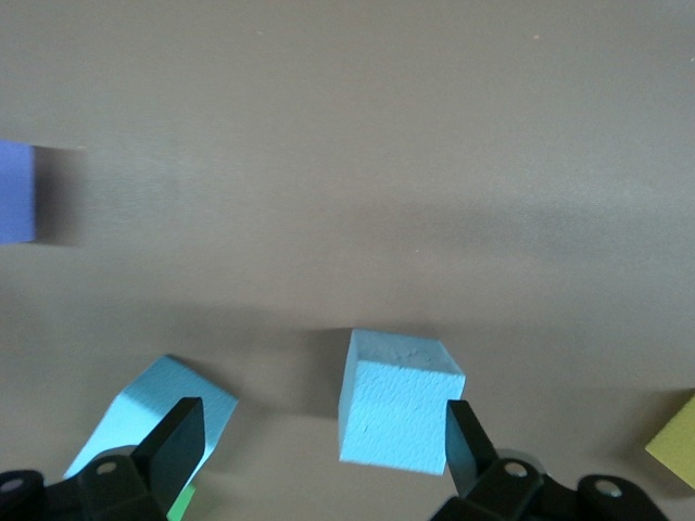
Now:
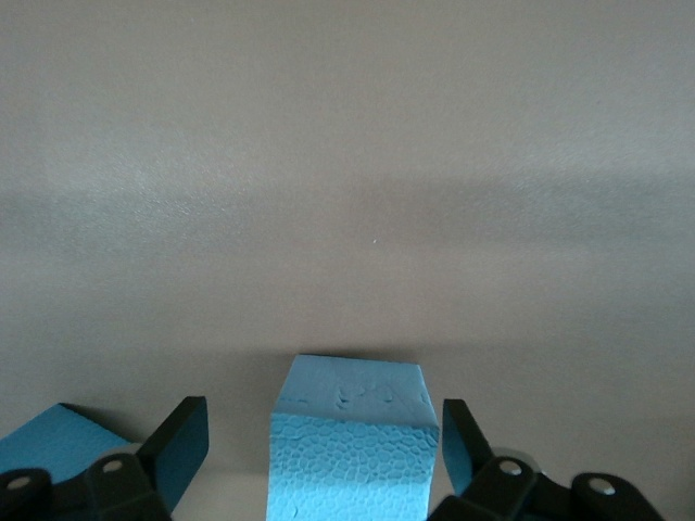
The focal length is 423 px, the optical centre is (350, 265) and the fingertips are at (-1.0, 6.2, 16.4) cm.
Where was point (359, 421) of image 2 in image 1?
[415, 368]
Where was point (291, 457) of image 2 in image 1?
[368, 389]
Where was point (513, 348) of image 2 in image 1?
[505, 333]
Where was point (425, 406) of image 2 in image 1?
[452, 365]
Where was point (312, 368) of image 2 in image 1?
[368, 337]
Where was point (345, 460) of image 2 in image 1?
[404, 393]
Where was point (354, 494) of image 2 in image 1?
[406, 416]
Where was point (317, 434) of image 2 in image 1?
[388, 375]
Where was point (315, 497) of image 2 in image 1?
[381, 417]
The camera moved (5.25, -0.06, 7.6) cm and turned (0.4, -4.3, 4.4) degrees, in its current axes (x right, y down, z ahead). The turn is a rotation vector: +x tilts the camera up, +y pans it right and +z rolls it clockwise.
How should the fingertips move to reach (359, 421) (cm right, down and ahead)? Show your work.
Match in image 1: (415, 368)
Lens distortion: small
With the camera's turn undone = (415, 368) rotated by (-0.4, 4.3, -4.4) degrees = (456, 366)
Disparity in x = 456 - 359 = 97 px
Pixels from centre = 456 - 350 = 106 px
Depth = (focal length × move right - pixels from centre × move ahead) / disparity = (423 × 5.25 - 106 × 7.6) / 97 = (2220.75 - 805.6) / 97 = 1415.15 / 97 = 14.6 cm
Right of the camera = (x - centre x) × depth / focal length = (359 - 350) × 14.6 / 423 = 0.3 cm
Down from the camera = (y - centre y) × depth / focal length = (421 - 265) × 14.6 / 423 = 5.4 cm
Offset = (right, down, depth) - fingertips = (0.3, 5.4, 14.6) - (-1.0, 6.2, 16.4) = (1.3, -0.8, -1.8) cm
Between the fingers? yes
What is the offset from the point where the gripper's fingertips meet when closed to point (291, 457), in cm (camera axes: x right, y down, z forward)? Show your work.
Match in image 1: (368, 389)
Lens distortion: small
With the camera's turn undone = (368, 389) rotated by (-0.4, 4.3, -4.4) degrees = (410, 390)
Disparity in x = 410 - 291 = 119 px
Pixels from centre = 410 - 350 = 60 px
Depth = (focal length × move right - pixels from centre × move ahead) / disparity = (423 × 5.25 - 60 × 7.6) / 119 = (2220.75 - 456) / 119 = 1764.75 / 119 = 14.8 cm
Right of the camera = (x - centre x) × depth / focal length = (291 - 350) × 14.8 / 423 = -2.1 cm
Down from the camera = (y - centre y) × depth / focal length = (457 - 265) × 14.8 / 423 = 6.7 cm
Offset = (right, down, depth) - fingertips = (-2.1, 6.7, 14.8) - (-1.0, 6.2, 16.4) = (-1.1, 0.5, -1.6) cm
Between the fingers? yes
